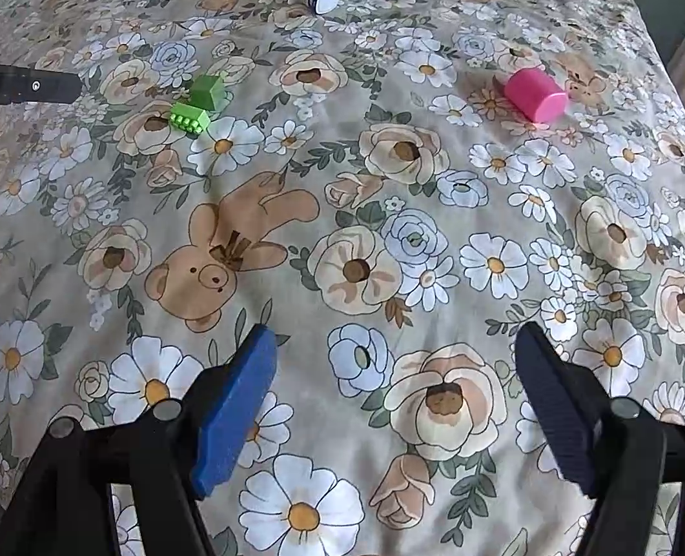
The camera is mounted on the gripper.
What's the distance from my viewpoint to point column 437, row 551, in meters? Looks like 0.226 m.
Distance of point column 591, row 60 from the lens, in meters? Maybe 0.496 m.
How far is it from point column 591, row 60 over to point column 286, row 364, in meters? They're about 0.659 m apart.
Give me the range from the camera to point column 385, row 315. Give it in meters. 0.295 m, roughly.
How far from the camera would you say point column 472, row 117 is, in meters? 0.409 m.
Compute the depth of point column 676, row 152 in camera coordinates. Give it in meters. 0.406 m from the camera.
